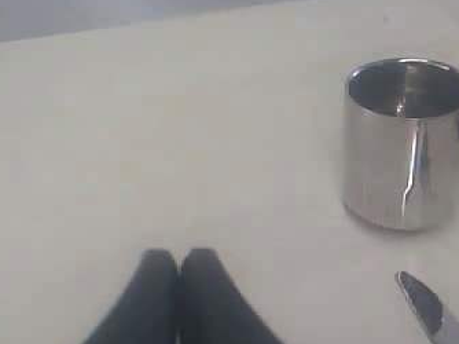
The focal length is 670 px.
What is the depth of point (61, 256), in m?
0.388
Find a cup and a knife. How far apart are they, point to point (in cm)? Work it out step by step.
Cup: pixel (407, 105), depth ≈ 38.2 cm
Knife: pixel (447, 333), depth ≈ 31.3 cm
Difference in the image plane ≈ 10.7 cm
Depth difference = 38.2 - 31.3 = 6.9 cm
Total distance = sqrt(difference in the image plane^2 + depth difference^2) = sqrt(10.7^2 + 6.9^2) = 12.7 cm
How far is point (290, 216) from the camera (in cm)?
39.8
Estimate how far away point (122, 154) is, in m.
0.470
